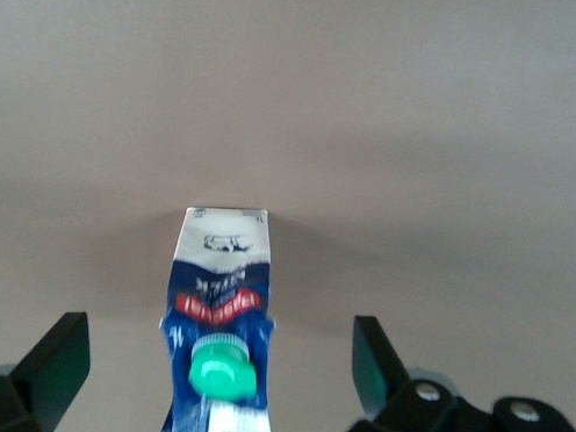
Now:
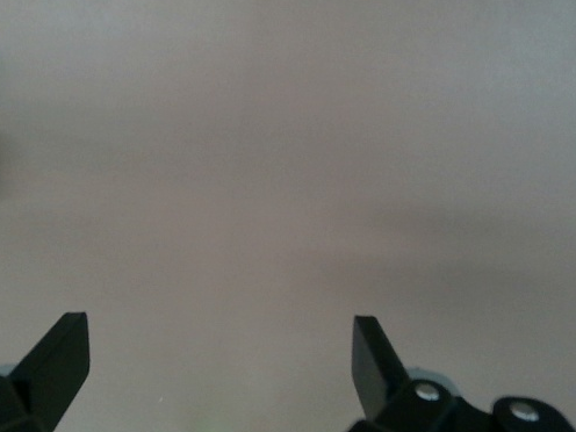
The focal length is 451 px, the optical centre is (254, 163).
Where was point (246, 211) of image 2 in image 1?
[158, 347]
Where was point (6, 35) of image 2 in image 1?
out of view
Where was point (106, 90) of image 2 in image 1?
out of view
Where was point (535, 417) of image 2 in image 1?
on the gripper
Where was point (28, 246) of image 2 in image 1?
out of view
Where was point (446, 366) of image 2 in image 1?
out of view
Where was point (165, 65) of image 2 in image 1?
[37, 164]
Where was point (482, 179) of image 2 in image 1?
[461, 303]
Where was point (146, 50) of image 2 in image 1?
[9, 143]
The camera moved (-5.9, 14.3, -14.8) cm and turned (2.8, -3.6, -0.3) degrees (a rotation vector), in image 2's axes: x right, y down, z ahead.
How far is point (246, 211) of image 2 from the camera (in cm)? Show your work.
Same point in image 1: (158, 347)
Lens distortion: small
With the camera's turn undone = (158, 347) rotated by (-2.8, 3.6, 0.3) degrees = (185, 371)
Disparity in y = 371 - 211 = 160 px
Pixels from centre = 371 - 163 = 208 px
Depth = (focal length * move down - pixels from centre * move ahead) / disparity = (451 * 14.3 - 208 * (-14.8)) / 160 = (6449.3 - (-3078.4)) / 160 = 9527.7 / 160 = 59.5 cm
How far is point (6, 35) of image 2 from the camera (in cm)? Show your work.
Same point in image 1: out of view, so can't triangulate
Depth by eye ~ 56.7 cm
